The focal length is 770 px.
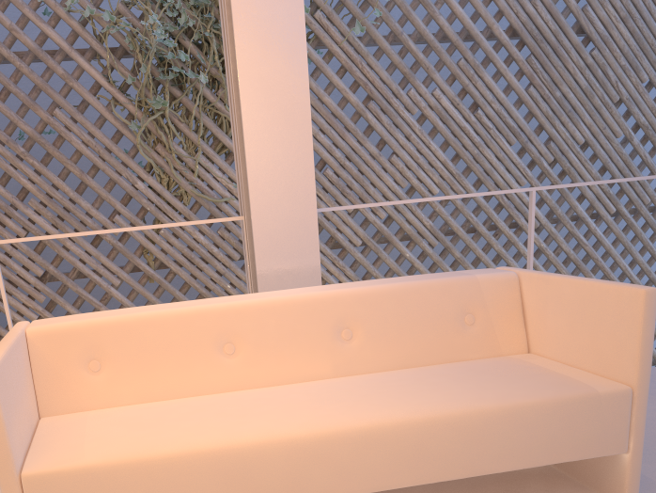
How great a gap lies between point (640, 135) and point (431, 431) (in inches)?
186

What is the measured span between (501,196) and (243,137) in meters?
2.26

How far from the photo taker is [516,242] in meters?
3.90

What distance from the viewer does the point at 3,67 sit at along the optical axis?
4.48 metres

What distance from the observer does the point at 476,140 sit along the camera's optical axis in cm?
380

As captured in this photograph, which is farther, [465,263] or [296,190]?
[465,263]

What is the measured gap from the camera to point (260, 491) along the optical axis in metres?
1.08

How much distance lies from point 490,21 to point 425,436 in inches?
115

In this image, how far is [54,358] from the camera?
1.35m

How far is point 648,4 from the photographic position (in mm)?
4071

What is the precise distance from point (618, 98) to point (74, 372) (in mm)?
3321

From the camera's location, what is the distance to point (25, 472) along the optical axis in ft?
3.29

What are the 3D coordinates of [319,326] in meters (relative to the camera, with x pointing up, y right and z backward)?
(-0.14, -0.02, -1.47)

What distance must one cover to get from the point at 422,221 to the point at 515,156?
1.69 ft

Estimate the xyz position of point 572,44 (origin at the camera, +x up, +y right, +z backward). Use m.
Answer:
(0.81, 1.06, -3.96)

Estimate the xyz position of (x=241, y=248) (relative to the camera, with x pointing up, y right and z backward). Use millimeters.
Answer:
(-15, -365, -3422)

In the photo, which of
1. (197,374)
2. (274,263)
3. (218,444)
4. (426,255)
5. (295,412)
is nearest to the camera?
(218,444)

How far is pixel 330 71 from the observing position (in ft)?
11.6

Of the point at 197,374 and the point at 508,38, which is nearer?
the point at 197,374

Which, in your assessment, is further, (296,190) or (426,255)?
(426,255)

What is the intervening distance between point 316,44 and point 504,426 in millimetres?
2640

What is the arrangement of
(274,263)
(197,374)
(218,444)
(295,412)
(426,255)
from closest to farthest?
(218,444) < (295,412) < (197,374) < (274,263) < (426,255)

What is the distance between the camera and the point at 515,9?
3.84m
